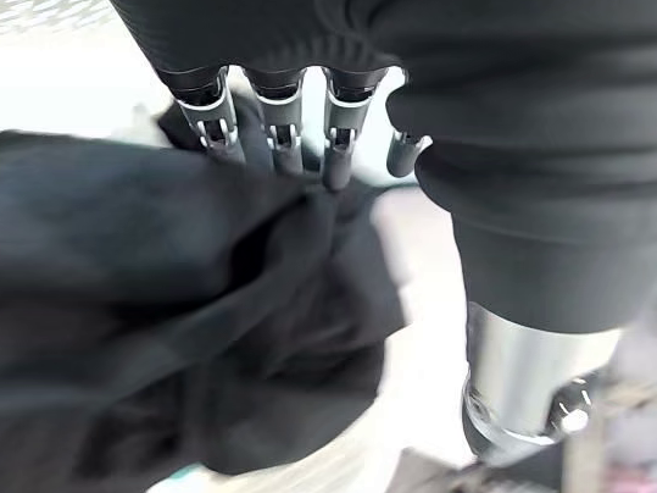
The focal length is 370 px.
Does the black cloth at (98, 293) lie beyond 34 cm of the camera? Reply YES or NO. NO
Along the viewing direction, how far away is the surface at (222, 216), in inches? The distance from the camera to the surface at (222, 216) is 6.2 in.
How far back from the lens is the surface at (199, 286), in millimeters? The range from the camera to the surface at (199, 286) is 157 mm.
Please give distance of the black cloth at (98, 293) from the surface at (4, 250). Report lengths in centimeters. The surface at (4, 250) lies at a distance from the black cloth at (98, 293) of about 3.4 cm.
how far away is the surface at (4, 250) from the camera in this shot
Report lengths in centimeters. The surface at (4, 250) appears at a camera distance of 13.1 cm.
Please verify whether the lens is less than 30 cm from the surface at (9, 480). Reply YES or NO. YES
